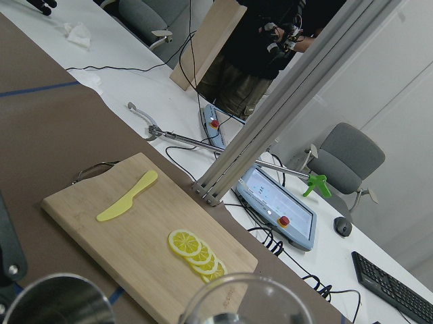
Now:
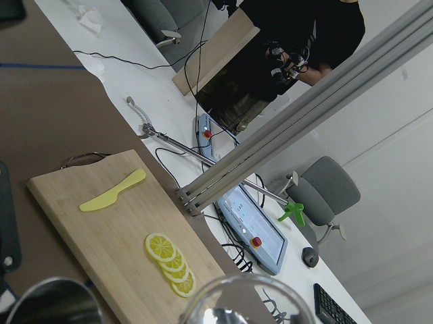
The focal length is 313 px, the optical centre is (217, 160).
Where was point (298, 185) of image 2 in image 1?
[319, 158]
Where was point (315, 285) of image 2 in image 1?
[353, 253]
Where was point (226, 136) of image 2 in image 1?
[235, 122]
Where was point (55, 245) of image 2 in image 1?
[79, 259]
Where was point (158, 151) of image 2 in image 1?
[169, 150]
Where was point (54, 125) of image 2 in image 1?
[58, 144]
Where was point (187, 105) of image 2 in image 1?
[189, 99]
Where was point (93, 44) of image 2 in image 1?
[84, 59]
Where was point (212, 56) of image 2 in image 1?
[204, 45]
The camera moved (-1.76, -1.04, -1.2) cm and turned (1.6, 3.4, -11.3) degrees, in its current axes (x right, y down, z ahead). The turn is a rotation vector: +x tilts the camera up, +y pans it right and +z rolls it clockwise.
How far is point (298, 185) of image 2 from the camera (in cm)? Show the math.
In image 1: (319, 158)
Lens distortion: small
Corrected for the turn = (319, 158) rotated by (-1.6, -3.4, 11.3) degrees = (297, 185)
Disparity in x = 297 − 298 = -1 px, too small to triangulate
Depth ≈ 231.5 cm
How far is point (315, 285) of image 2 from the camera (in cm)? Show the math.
In image 1: (353, 253)
Lens distortion: small
Corrected for the turn = (353, 253) rotated by (-1.6, -3.4, 11.3) degrees = (312, 283)
Disparity in x = 312 − 315 = -3 px, too small to triangulate
Depth ≈ 115.2 cm
